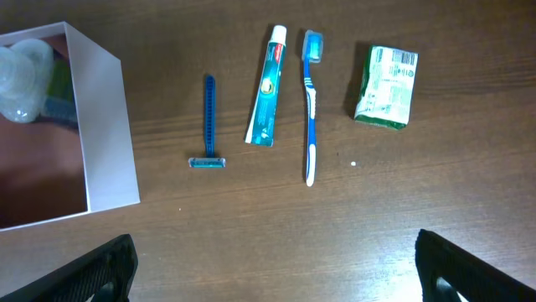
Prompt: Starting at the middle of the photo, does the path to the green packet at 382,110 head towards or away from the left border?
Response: away from

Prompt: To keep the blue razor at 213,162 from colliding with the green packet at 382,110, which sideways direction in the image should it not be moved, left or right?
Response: right

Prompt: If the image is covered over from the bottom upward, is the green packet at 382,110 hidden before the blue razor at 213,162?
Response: no

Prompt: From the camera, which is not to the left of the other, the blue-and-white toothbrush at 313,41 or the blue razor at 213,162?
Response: the blue-and-white toothbrush

